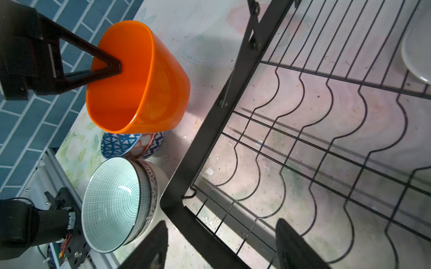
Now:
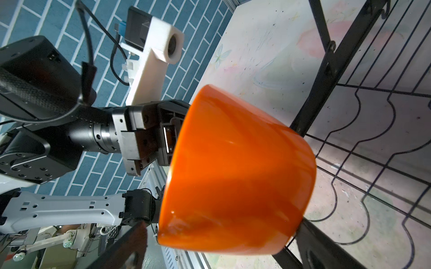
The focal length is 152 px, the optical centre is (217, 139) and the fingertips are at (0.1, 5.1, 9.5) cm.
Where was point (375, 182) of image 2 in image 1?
[290, 155]
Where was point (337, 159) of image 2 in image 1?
[260, 136]
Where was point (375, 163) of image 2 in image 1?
[290, 137]
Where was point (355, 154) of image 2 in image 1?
[275, 129]
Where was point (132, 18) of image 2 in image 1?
out of view
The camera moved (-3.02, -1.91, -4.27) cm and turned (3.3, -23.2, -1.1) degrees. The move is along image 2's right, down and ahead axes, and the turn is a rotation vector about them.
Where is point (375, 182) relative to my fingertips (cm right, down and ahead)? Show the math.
Match in image 1: (290, 155)
Lens distortion: small, but non-square pixels can throw off triangulation
Depth by eye ≈ 19.7 cm
Right of the camera ≈ 20.6 cm
Down from the camera ≈ 5.2 cm
From the fingertips = (right, down, depth) − fingertips = (20.6, 5.2, 19.7) − (0.1, 5.1, 9.5) = (20.5, 0.1, 10.2) cm
Would the fingertips close on that exact spot? no
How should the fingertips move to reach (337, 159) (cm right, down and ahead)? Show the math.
Match in image 1: (260, 136)
Lens distortion: small, but non-square pixels can throw off triangulation
Depth by eye ≈ 23.5 cm
Right of the camera ≈ 18.5 cm
Down from the camera ≈ 2.8 cm
From the fingertips = (right, down, depth) − fingertips = (18.5, 2.8, 23.5) − (0.1, 5.1, 9.5) = (18.4, -2.3, 14.0) cm
Would the fingertips close on that exact spot? no
